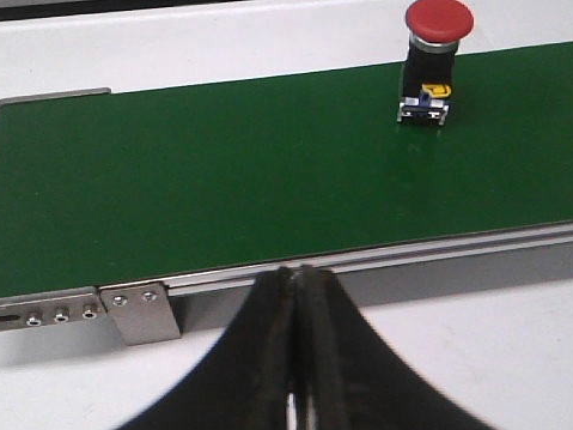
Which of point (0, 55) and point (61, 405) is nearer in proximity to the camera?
point (61, 405)

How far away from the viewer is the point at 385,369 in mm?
76

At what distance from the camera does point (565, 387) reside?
1.149ft

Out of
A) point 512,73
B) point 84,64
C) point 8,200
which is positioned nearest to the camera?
point 8,200

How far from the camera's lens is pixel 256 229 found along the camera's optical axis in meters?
0.335

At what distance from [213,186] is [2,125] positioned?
151mm

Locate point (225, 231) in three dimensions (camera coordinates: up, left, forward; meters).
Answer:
(-0.009, 0.034, 0.334)

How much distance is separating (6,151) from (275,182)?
17.2 centimetres

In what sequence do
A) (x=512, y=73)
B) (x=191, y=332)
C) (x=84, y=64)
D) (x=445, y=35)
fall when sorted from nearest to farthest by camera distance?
(x=445, y=35) → (x=191, y=332) → (x=512, y=73) → (x=84, y=64)

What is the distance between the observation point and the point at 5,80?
0.511m

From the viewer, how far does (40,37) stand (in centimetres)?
54.3

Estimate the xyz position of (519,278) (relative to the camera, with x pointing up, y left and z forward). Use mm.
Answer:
(-41, -153, 391)

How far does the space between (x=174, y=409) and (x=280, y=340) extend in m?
0.022

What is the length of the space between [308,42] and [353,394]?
49.8cm

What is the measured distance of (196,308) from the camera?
387mm

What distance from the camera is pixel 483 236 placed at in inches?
13.01

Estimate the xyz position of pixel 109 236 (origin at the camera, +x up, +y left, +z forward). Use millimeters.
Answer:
(-12, 99, 335)

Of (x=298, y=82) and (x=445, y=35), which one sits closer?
(x=445, y=35)

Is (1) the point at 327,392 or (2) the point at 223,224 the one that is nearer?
(1) the point at 327,392

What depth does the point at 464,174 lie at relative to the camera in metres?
0.353

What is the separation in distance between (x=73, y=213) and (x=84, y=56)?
239 millimetres

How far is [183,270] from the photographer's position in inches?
12.64

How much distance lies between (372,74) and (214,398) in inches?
14.32
